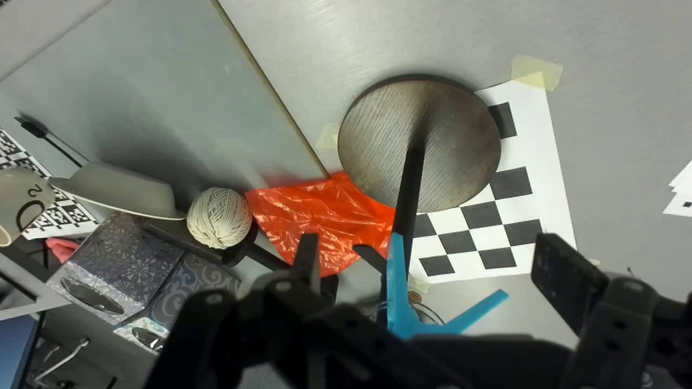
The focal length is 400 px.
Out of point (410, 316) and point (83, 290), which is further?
point (83, 290)

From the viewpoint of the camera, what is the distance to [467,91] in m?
0.360

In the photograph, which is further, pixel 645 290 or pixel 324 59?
pixel 324 59

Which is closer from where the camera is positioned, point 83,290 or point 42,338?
point 83,290

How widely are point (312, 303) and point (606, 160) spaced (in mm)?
390

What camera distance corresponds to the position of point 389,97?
1.231 feet

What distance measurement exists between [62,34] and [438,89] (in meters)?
0.403

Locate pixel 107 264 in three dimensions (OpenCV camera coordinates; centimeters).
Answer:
(-31.4, 9.1, 51.9)

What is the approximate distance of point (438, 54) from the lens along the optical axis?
13.92 inches

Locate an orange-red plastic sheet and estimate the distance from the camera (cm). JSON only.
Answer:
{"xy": [324, 216], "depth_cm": 49.0}

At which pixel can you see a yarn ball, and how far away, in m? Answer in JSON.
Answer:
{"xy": [219, 218], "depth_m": 0.486}

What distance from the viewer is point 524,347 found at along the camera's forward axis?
0.305 feet

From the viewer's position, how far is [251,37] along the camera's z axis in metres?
0.381

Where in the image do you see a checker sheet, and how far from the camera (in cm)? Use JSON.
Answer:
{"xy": [519, 216], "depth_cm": 45.5}

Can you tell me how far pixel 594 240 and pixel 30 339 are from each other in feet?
4.593

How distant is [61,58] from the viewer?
1.475ft

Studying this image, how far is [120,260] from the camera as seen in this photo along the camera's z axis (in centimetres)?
53.2

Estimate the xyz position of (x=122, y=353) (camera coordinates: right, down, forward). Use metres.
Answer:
(-2.008, 1.420, 3.549)

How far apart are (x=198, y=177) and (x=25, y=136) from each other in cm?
25.8

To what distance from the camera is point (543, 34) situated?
324mm
